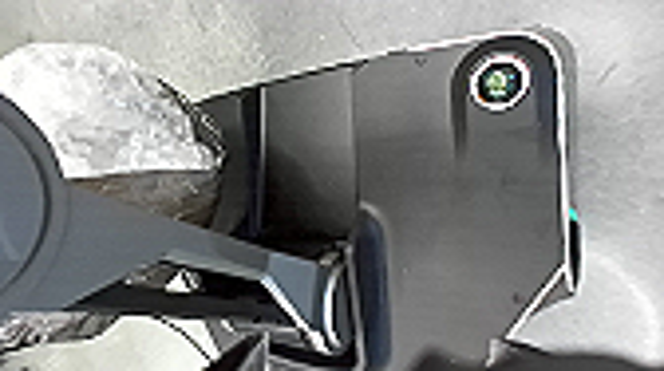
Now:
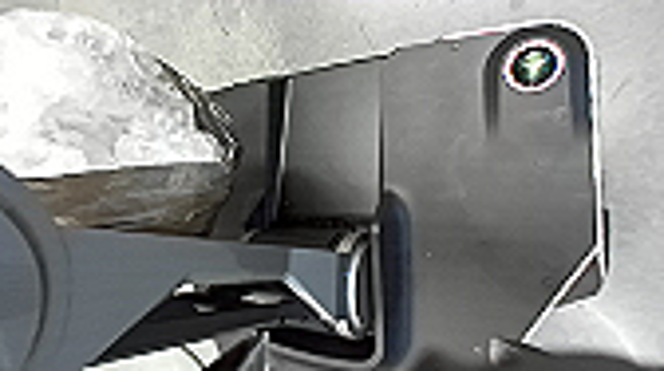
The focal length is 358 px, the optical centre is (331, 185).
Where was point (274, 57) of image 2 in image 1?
[254, 51]
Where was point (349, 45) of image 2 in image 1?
[328, 37]
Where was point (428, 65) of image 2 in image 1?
[395, 79]
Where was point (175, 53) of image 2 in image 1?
[156, 50]
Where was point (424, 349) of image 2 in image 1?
[404, 359]
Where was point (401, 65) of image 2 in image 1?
[368, 77]
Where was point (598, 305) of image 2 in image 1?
[586, 291]
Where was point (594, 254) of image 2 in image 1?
[561, 273]
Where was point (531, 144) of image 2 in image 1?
[499, 162]
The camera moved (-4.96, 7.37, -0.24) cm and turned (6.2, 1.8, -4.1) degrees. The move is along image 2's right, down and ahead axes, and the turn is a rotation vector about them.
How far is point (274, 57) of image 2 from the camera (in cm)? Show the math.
Match in image 1: (254, 51)
Lens distortion: small
With the camera's turn undone = (254, 51) rotated by (-6.2, -1.8, 4.1) degrees = (253, 88)
Disparity in y = 88 - 57 = 31 px
Pixels from centre = 88 - 185 = -97 px
Depth = (focal length · move down - pixels from centre · move ahead) / disparity = (358 · 7.37 - (-97) · (-0.24)) / 31 = (2638.46 - 23.28) / 31 = 2615.18 / 31 = 84.4 cm
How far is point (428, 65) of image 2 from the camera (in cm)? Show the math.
Match in image 1: (395, 79)
Lens distortion: small
With the camera's turn undone = (395, 79) rotated by (-6.2, -1.8, 4.1) degrees = (388, 125)
Disparity in y = 125 - 65 = 60 px
Pixels from centre = 125 - 185 = -60 px
Depth = (focal length · move down - pixels from centre · move ahead) / disparity = (358 · 7.37 - (-60) · (-0.24)) / 60 = (2638.46 - 14.4) / 60 = 2624.06 / 60 = 43.7 cm
